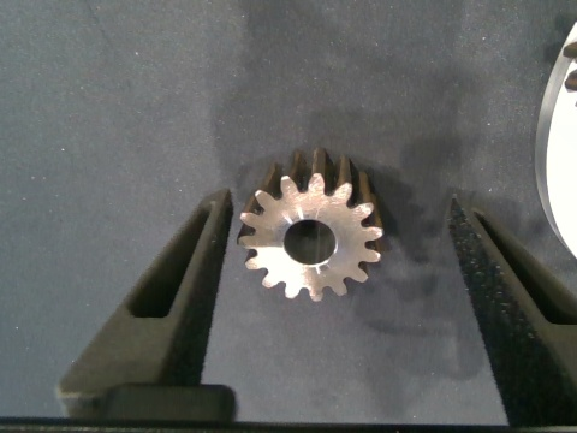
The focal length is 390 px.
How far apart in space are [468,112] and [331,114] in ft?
0.141

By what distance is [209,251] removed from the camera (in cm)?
9.8

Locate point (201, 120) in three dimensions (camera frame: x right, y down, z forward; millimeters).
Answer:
(-28, -31, 129)

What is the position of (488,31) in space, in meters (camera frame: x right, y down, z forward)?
(0.058, -0.054, 0.110)

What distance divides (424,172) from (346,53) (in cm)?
4.6

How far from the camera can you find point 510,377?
84 mm

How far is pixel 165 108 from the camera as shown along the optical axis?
12.9 cm

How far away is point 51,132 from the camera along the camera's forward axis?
136mm

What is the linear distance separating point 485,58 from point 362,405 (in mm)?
153

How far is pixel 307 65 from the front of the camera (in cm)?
11.9

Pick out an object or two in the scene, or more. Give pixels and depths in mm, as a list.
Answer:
- smaller gear [310,241]: 119 mm

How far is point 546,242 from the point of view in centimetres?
13.6

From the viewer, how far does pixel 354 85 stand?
0.120m

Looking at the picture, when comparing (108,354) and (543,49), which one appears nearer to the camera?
(108,354)

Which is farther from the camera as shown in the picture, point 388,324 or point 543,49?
point 388,324

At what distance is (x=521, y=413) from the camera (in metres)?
0.079

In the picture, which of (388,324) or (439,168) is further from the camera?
(388,324)

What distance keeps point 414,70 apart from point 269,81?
0.145ft
